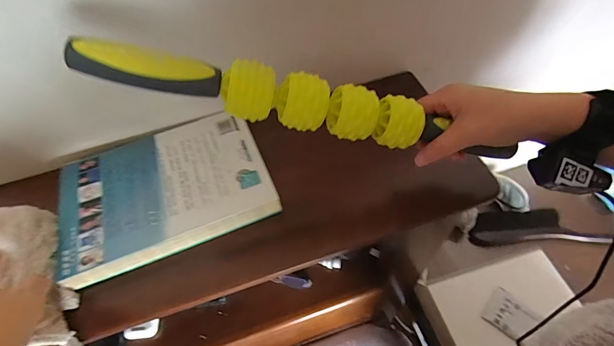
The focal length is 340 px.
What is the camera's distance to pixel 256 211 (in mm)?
392

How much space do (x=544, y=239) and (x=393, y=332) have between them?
432 mm

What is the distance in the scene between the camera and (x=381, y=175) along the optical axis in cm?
47.7

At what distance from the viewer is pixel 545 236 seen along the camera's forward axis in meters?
0.824

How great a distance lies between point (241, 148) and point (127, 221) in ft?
0.507

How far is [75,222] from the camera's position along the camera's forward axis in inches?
15.22

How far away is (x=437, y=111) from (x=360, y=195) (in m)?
0.176

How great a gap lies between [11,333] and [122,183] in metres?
0.208

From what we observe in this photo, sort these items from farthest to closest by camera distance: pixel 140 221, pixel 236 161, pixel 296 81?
1. pixel 236 161
2. pixel 140 221
3. pixel 296 81

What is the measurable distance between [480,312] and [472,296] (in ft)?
0.111

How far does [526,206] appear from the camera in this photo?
2.785 ft

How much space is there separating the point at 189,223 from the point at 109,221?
0.303 feet

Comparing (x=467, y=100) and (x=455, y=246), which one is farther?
(x=455, y=246)

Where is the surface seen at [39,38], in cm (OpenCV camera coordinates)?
(-26.3, -13.2, 33.8)

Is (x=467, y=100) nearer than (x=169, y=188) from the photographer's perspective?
Yes

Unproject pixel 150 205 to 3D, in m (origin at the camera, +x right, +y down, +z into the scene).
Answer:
(-0.180, 0.038, 0.395)

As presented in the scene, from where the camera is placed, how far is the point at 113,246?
36.5cm

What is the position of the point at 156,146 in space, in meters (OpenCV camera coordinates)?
(-0.197, -0.034, 0.450)

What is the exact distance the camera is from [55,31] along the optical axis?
0.336m

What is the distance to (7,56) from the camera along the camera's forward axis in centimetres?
34.2

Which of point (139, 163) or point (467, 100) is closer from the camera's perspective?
point (467, 100)

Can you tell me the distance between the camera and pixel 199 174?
419mm

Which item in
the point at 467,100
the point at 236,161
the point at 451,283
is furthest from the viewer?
the point at 451,283
